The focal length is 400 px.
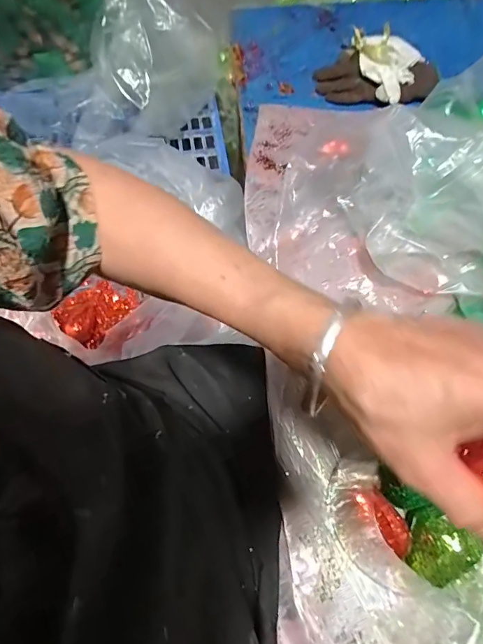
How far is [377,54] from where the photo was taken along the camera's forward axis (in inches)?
23.92

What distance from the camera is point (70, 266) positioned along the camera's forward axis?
22.9cm

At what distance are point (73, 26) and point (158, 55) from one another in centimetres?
21.0

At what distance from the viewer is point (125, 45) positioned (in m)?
0.802

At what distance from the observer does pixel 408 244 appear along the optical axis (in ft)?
1.408

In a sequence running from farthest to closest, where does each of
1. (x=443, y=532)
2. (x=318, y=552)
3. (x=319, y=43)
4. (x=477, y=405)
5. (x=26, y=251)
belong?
(x=319, y=43)
(x=318, y=552)
(x=443, y=532)
(x=26, y=251)
(x=477, y=405)

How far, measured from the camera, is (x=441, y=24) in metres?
0.720

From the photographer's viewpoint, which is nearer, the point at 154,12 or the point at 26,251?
the point at 26,251

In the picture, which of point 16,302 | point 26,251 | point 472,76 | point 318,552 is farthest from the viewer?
point 472,76

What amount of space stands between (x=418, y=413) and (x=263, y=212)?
39.4 cm

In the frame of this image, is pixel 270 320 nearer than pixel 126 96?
Yes

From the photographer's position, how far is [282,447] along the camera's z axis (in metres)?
0.399

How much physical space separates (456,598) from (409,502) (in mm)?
98

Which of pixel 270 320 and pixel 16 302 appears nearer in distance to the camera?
pixel 270 320

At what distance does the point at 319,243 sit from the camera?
48.9 cm

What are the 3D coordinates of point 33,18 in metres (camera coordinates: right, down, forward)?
(-0.431, -0.630, 0.796)

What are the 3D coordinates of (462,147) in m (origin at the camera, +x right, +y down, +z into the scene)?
(0.199, -0.158, 0.356)

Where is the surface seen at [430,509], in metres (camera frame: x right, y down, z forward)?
(0.159, 0.158, 0.341)

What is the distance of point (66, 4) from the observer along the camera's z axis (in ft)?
2.660

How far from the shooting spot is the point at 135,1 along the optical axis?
0.793 metres

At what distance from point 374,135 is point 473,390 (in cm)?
33.1

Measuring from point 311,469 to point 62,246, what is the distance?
12.08 inches

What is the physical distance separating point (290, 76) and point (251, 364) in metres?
0.472
